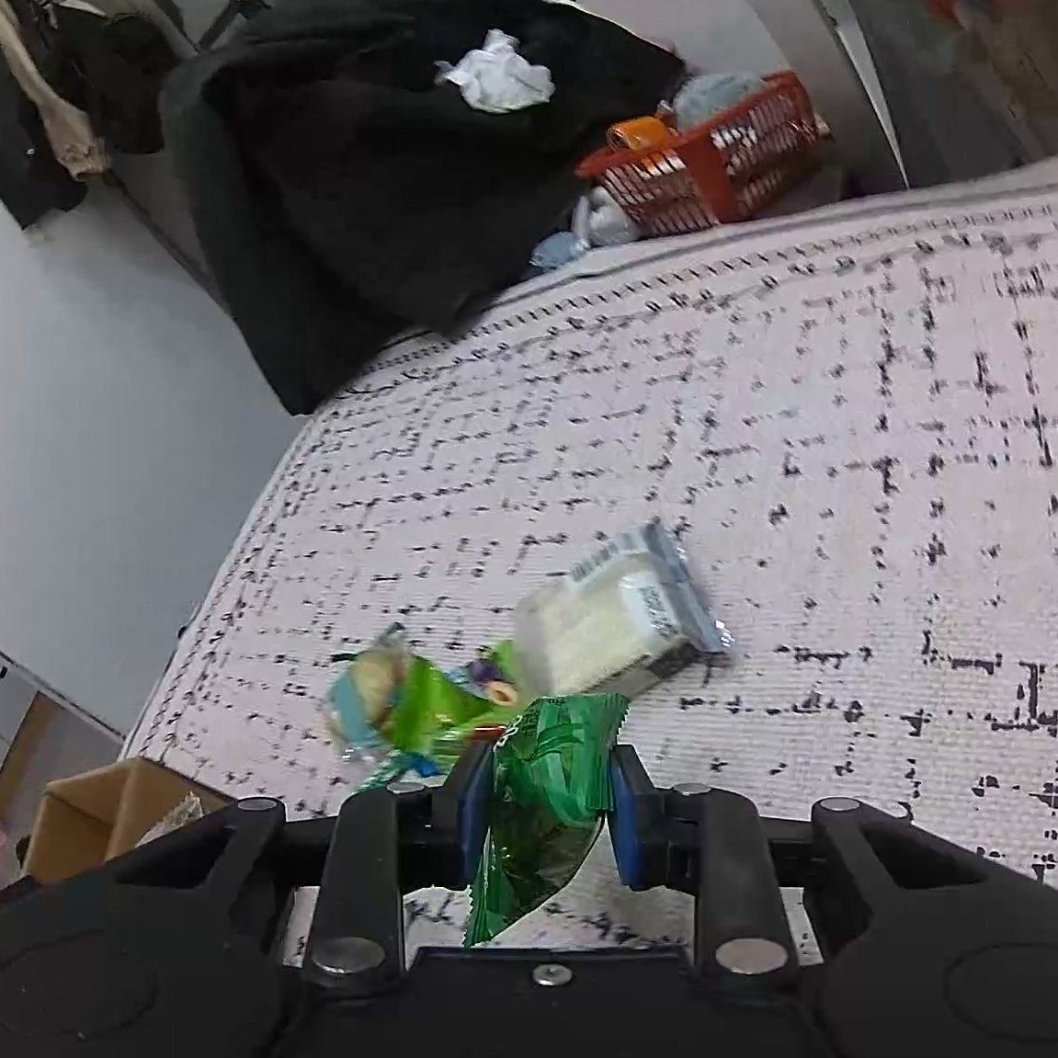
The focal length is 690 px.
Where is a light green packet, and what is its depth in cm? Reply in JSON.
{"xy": [432, 705], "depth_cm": 23.1}
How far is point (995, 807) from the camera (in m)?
0.15
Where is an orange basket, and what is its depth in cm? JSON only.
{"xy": [708, 163], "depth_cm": 37.2}
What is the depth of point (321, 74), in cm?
41.8
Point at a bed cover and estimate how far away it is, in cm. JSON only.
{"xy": [947, 466], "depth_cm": 20.9}
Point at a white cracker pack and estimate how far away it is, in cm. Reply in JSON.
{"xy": [611, 622], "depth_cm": 22.8}
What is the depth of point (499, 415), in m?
0.39
